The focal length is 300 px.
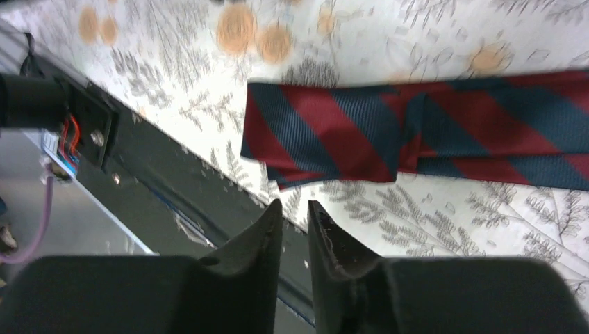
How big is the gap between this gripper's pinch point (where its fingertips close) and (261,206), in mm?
102

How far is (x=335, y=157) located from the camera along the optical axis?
0.178 m

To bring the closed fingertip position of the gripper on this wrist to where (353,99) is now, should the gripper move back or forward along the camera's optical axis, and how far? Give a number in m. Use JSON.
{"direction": "forward", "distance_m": 0.023}

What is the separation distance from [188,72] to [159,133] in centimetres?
6.9

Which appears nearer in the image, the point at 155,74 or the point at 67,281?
the point at 67,281

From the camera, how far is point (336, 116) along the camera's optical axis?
0.173m

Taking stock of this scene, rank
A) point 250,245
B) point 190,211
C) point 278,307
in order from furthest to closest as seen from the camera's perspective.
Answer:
point 190,211 → point 278,307 → point 250,245

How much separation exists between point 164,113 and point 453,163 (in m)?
0.256

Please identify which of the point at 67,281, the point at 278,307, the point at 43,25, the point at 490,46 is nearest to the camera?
the point at 67,281

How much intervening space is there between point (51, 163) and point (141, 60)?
0.728 ft

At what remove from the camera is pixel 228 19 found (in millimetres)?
247

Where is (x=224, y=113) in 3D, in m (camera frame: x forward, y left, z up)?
(0.257, 0.062, 0.048)

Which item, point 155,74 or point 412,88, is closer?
point 412,88

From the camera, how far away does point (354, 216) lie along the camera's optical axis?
0.211 m

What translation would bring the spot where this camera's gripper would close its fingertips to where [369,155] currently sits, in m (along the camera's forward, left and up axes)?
(0.025, -0.042, 0.027)

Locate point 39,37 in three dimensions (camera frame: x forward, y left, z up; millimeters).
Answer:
(390, 338, 174)

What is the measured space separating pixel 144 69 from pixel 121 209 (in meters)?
0.153

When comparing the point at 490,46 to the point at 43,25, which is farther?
the point at 43,25

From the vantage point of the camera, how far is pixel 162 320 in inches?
1.15

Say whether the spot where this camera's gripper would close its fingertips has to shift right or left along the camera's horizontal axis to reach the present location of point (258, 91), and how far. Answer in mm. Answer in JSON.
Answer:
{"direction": "left", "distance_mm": 24}

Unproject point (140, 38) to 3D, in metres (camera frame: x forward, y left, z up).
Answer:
(0.299, 0.157, 0.132)

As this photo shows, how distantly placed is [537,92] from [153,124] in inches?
12.07

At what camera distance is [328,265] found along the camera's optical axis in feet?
0.234

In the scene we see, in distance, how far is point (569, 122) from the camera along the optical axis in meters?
0.143

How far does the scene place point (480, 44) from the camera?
16.8 centimetres

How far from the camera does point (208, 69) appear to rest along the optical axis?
10.30 inches

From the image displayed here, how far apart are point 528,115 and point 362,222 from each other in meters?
0.113
